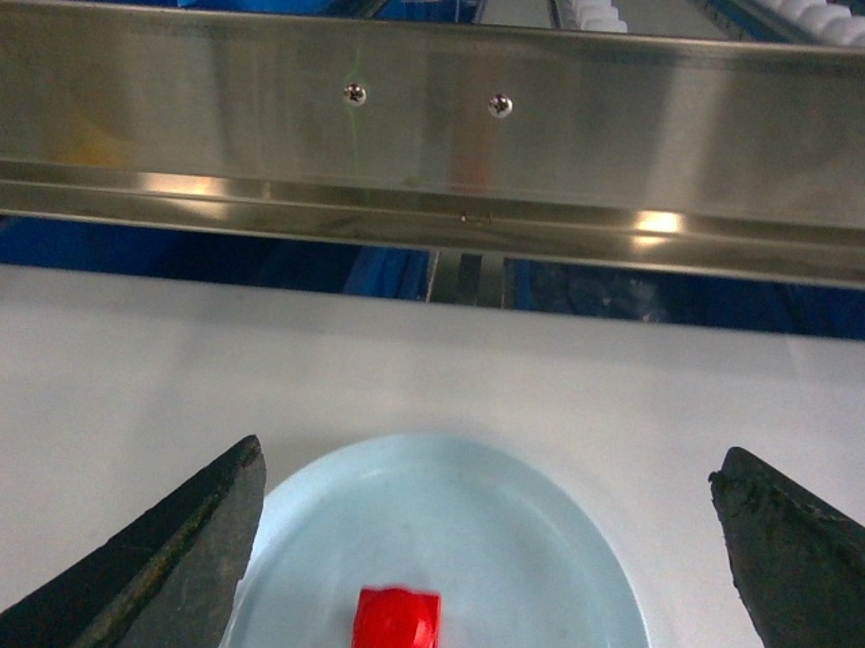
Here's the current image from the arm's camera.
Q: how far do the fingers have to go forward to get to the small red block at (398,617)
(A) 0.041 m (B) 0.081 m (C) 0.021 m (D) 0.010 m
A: (A)
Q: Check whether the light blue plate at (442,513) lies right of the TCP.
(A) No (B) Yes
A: (A)
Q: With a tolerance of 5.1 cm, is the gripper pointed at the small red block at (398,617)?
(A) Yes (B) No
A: (B)
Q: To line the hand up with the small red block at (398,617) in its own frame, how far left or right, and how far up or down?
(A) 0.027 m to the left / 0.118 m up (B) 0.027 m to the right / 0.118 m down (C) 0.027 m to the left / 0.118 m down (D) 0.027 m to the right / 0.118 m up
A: (C)
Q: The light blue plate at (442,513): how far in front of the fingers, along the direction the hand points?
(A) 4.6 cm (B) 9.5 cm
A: (B)
